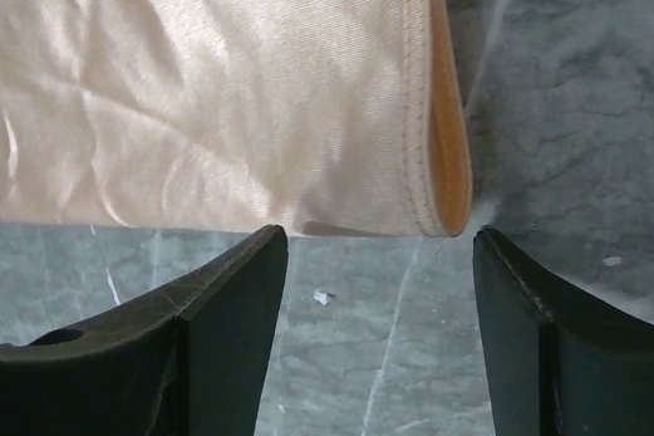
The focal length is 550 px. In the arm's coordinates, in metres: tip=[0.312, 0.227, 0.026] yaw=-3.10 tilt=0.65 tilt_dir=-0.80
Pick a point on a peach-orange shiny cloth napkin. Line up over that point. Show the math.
Peach-orange shiny cloth napkin: at (157, 43)
Going straight down, the gripper lands at: (380, 238)
Gap right in the image ≈ -0.087 m
Gap up in the image ≈ 0.045 m
Image right, in the arm's axes = (cos(yaw), sin(yaw)) = (cos(-3.10), sin(-3.10)) = (-0.999, -0.042)
Image up, in the arm's axes = (-sin(yaw), cos(yaw)) = (0.042, -0.999)
Move = gap right * image right + gap up * image up = -0.087 * (-0.999, -0.042) + 0.045 * (0.042, -0.999) = (0.089, -0.041) m
Goal = tip + move = (0.312, 0.227) + (0.089, -0.041) = (0.401, 0.186) m
Distance to move = sqrt(0.089^2 + (-0.041)^2) = 0.098 m
Lined up to begin with (within 0.02 m)? 0.098 >= 0.02, so no
